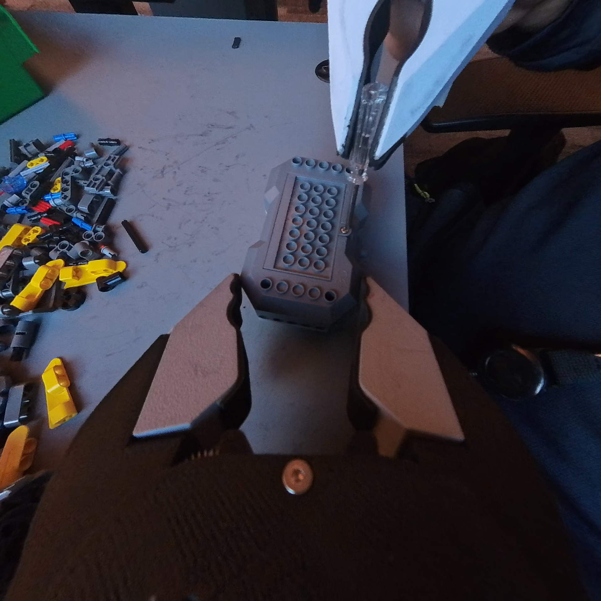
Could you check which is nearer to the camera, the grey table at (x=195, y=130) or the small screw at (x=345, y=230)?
the small screw
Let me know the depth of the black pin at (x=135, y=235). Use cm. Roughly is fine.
~18 cm
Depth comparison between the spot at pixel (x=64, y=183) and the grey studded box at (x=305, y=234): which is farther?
the spot at pixel (x=64, y=183)
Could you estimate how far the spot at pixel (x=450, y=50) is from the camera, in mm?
~82 mm
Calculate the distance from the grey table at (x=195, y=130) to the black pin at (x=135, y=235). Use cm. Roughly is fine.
~11 cm
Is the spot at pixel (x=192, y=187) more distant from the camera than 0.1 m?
yes
